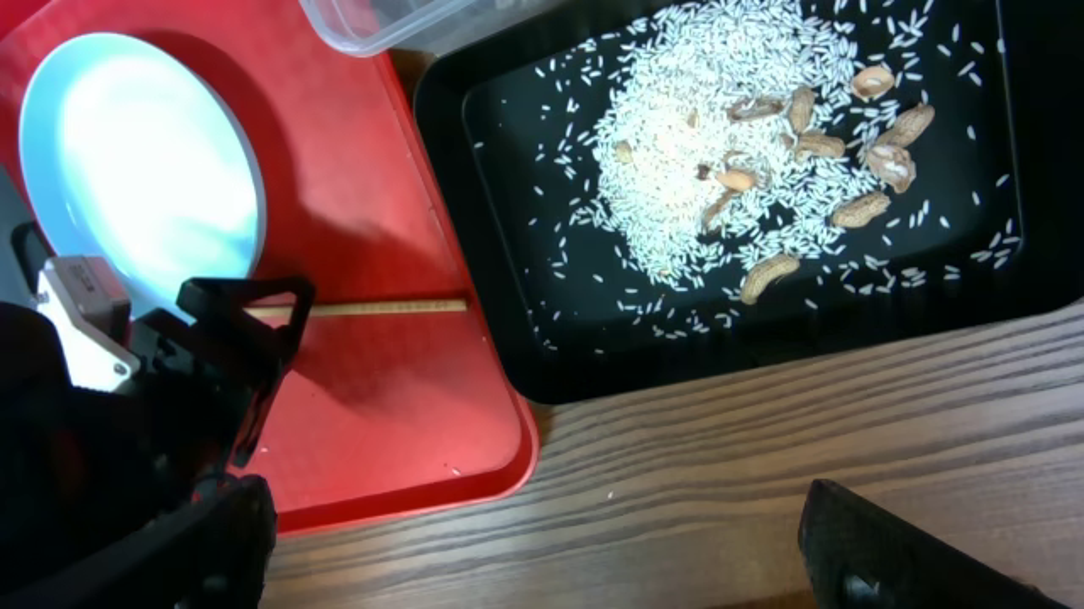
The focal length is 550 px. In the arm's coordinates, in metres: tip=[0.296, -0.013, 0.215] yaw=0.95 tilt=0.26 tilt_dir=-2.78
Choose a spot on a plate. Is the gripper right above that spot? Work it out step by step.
Plate: pixel (141, 171)
Where the gripper would land: (625, 256)
Gap right in the image ≈ -0.319 m
Gap up in the image ≈ 0.041 m
Image right, in the arm's axes = (cos(yaw), sin(yaw)) = (cos(0.95), sin(0.95)) = (0.582, 0.813)
Image up, in the arm's axes = (-sin(yaw), cos(yaw)) = (-0.813, 0.582)
Move = gap right * image right + gap up * image up = -0.319 * (0.582, 0.813) + 0.041 * (-0.813, 0.582) = (-0.219, -0.235) m
Target = tip + move = (0.296, -0.013) + (-0.219, -0.235) = (0.077, -0.248) m
Distance to move = sqrt((-0.219)^2 + (-0.235)^2) = 0.321 m
Lined up (within 0.02 m)? 0.321 >= 0.02, so no
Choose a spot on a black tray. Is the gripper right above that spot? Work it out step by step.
Black tray: pixel (483, 93)
Where the gripper would land: (625, 256)
Gap right in the image ≈ -0.080 m
Gap up in the image ≈ 0.086 m
Image right, in the arm's axes = (cos(yaw), sin(yaw)) = (cos(0.95), sin(0.95)) = (0.582, 0.813)
Image up, in the arm's axes = (-sin(yaw), cos(yaw)) = (-0.813, 0.582)
Move = gap right * image right + gap up * image up = -0.080 * (0.582, 0.813) + 0.086 * (-0.813, 0.582) = (-0.116, -0.015) m
Target = tip + move = (0.296, -0.013) + (-0.116, -0.015) = (0.180, -0.028) m
Distance to move = sqrt((-0.116)^2 + (-0.015)^2) = 0.117 m
Lined up (within 0.02 m)? 0.117 >= 0.02, so no
